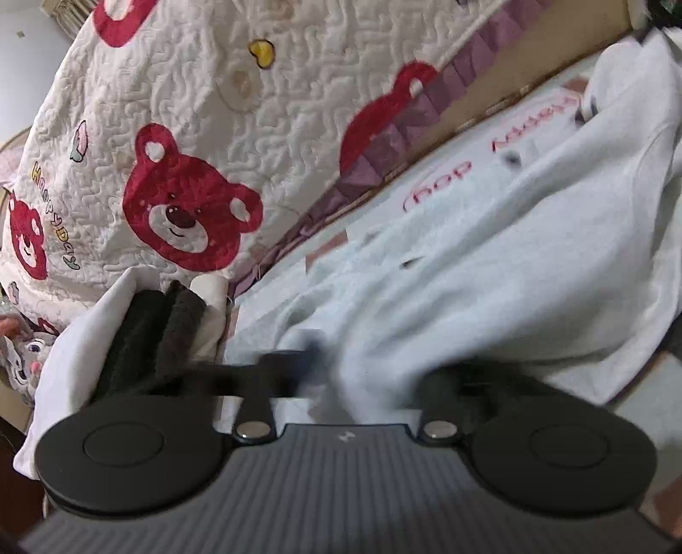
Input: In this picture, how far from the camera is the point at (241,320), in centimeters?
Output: 44.5 cm from the camera.
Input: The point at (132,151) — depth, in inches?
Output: 14.9 in.
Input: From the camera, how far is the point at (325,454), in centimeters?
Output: Somewhere near 5.5 cm.
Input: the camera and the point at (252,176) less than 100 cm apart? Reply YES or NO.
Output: YES
